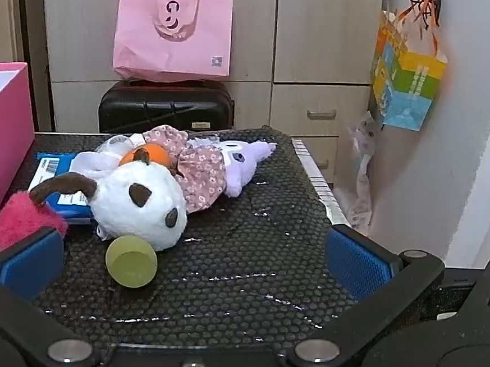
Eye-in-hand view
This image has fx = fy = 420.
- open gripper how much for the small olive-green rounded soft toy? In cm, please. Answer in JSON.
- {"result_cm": 4.0}
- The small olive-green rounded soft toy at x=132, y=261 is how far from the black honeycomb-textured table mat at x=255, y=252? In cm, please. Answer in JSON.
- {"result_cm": 11.3}
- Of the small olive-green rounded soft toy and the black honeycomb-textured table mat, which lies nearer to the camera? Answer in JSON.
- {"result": "small olive-green rounded soft toy"}
